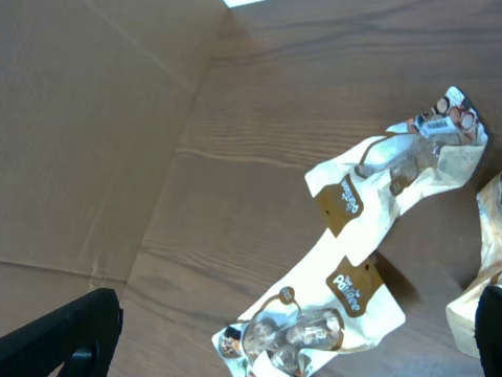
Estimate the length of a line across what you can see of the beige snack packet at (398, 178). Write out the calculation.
Real span ~ 20.5 cm
Endpoints: (327, 221), (483, 129)
Span in the image = sqrt((483 - 327)**2 + (221 - 129)**2) = 181 px
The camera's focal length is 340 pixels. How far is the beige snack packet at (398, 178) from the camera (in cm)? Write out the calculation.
Distance = focal length * real span / span in the image = 340 * 20.5 / 181 = 38.5 cm
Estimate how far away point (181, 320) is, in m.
0.519
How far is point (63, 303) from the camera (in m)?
0.522
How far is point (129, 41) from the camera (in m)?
0.570
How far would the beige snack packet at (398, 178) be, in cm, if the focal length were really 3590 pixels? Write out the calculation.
Distance = focal length * real span / span in the image = 3590 * 20.5 / 181 = 406.6 cm
